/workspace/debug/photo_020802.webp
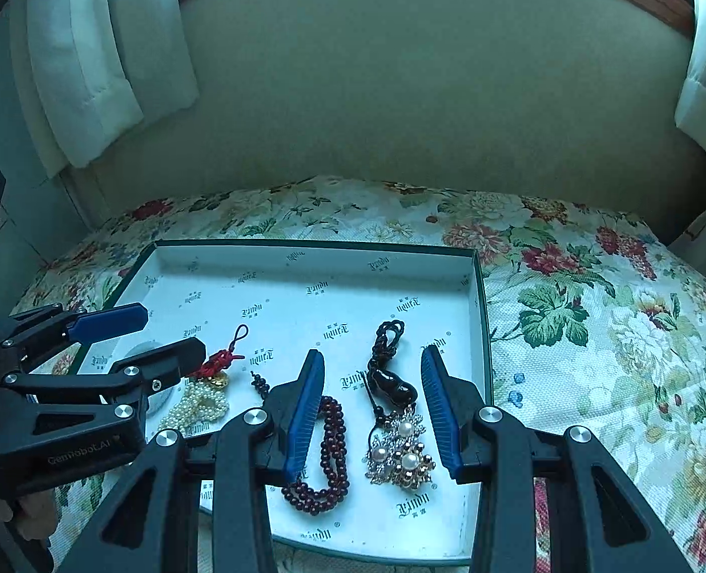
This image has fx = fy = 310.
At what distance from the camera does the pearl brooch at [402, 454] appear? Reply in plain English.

Roughly 148 mm from the viewpoint.

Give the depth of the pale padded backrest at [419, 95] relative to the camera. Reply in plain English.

That's 359 mm.

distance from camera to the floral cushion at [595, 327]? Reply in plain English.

The camera is 196 mm from the floral cushion at [595, 327].

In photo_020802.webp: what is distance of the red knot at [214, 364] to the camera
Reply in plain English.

The camera is 196 mm from the red knot at [214, 364].

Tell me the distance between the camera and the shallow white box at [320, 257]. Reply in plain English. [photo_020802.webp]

I'd estimate 257 mm.

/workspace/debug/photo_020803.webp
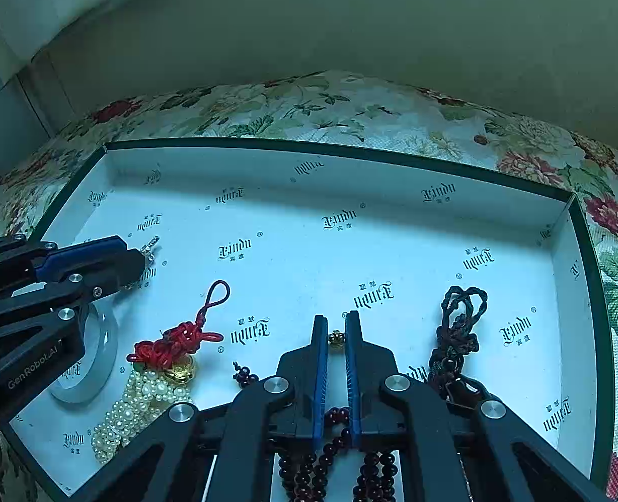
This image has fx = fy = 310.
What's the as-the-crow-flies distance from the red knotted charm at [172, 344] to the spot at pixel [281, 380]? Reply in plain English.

Around 62 mm, point to point.

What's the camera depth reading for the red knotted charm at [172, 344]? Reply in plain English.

That's 117 mm.

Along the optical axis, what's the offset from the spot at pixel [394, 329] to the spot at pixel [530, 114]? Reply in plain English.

Close to 168 mm.

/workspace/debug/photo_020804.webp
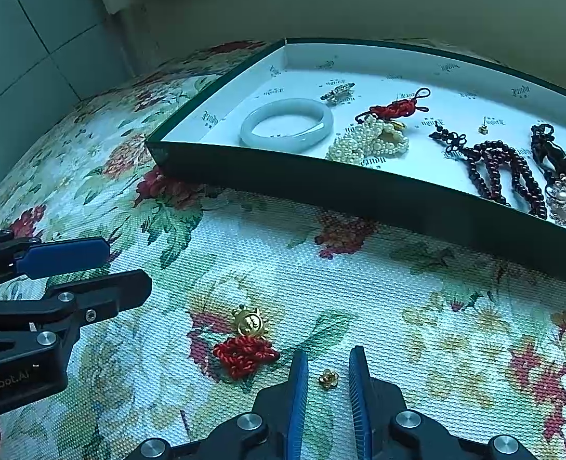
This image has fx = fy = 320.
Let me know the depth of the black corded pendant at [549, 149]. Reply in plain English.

163 mm, roughly.

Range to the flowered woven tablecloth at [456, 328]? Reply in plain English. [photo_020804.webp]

119 mm, roughly.

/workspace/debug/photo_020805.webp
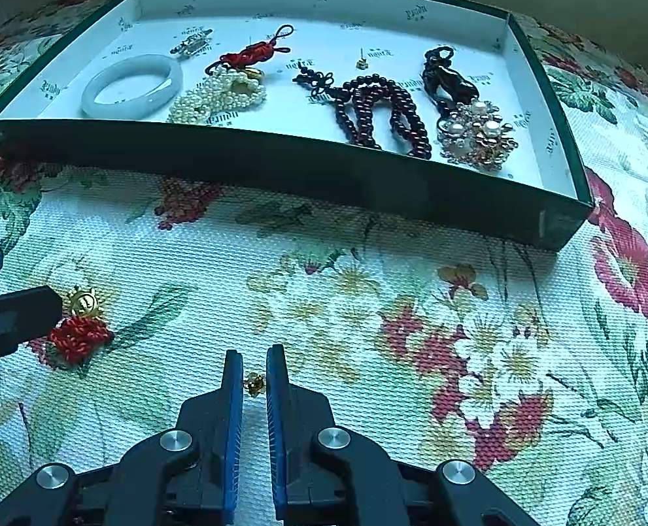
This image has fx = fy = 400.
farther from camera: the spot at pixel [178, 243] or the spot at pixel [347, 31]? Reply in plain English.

I think the spot at pixel [347, 31].

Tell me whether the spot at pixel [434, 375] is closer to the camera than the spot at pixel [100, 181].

Yep

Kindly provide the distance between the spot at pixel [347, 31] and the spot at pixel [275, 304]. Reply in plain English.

Best guess: 231 mm.

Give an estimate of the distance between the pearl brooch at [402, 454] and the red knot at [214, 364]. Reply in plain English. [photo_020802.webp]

That's roughly 137 mm.

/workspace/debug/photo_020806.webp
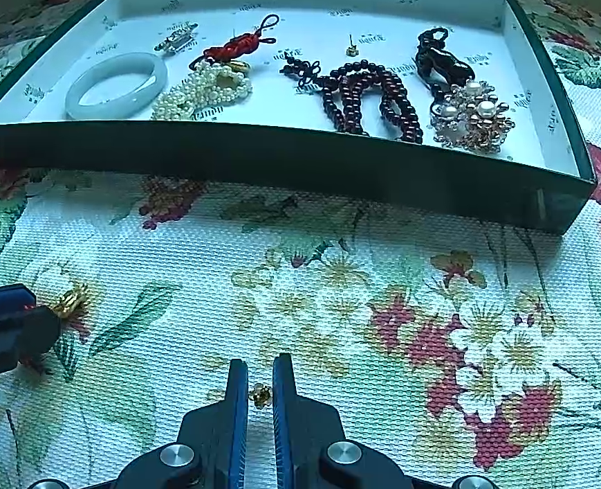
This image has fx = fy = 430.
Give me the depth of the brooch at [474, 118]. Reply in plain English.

I'd say 187 mm.

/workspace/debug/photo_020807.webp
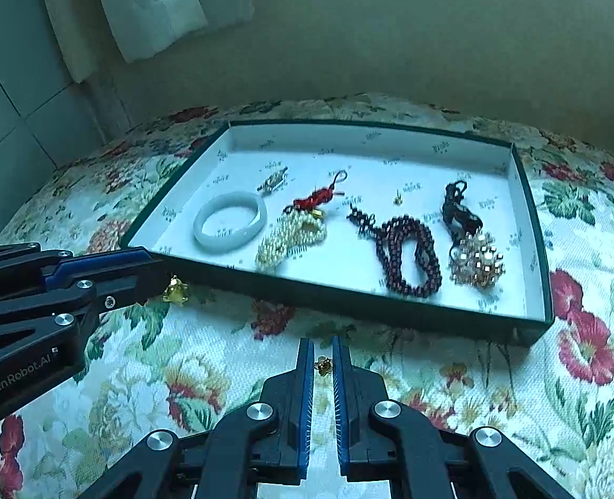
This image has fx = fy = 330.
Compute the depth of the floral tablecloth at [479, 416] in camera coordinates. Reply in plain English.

Looks like 151 mm.

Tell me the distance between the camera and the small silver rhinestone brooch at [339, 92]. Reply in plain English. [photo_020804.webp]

Its depth is about 249 mm.

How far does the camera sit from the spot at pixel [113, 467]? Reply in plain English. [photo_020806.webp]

119 mm or so.

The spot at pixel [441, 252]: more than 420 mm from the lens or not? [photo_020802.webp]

Nope

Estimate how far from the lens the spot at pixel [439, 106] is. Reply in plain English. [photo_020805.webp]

219 mm.

